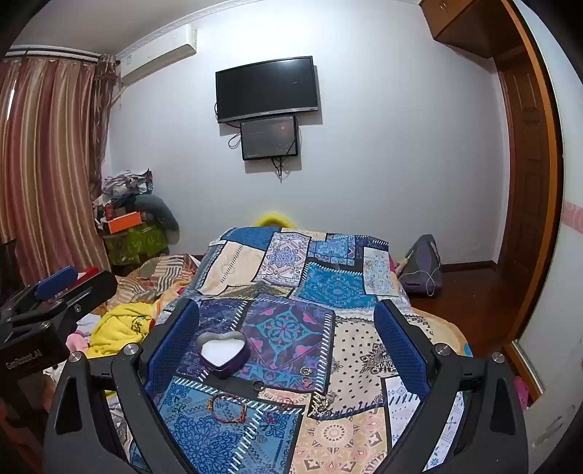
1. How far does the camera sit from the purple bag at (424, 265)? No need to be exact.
Estimated at 135 cm.
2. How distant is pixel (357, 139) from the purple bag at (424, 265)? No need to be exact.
Somewhere around 100 cm.
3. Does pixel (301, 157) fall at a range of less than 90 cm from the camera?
no
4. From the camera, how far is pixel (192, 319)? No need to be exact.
Its depth is about 10 cm.
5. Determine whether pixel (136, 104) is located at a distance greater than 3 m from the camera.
no
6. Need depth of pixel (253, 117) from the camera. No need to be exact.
Maybe 142 cm.
